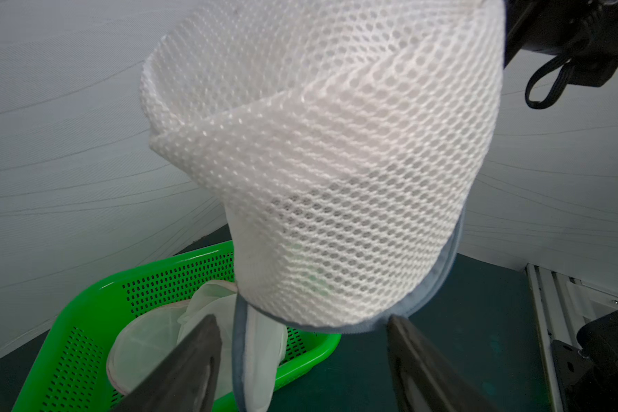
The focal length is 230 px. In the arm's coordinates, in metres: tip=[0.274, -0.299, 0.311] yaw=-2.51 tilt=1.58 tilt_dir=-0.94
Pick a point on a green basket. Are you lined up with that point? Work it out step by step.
Green basket: at (67, 383)
Where the gripper would land if lowered straight down: (304, 329)
Error right in the image ~ -0.293 m
Error up in the image ~ 0.099 m (as if seen from straight overhead; perspective puts the point's pixel below the landing spot)
Image right, in the arm's axes = (cos(yaw), sin(yaw)) = (cos(-2.51), sin(-2.51)) = (-0.807, -0.590)
Image up, in the arm's axes = (-sin(yaw), cos(yaw)) = (0.590, -0.807)
Move = error right * image right + error up * image up = -0.293 * (-0.807, -0.590) + 0.099 * (0.590, -0.807) = (0.295, 0.093) m
Goal = tip + move = (0.274, -0.299) + (0.295, 0.093) = (0.569, -0.206) m
Distance to move = sqrt(0.295**2 + 0.093**2) = 0.309 m
Lined up (within 0.02 m)? 0.309 >= 0.02, so no
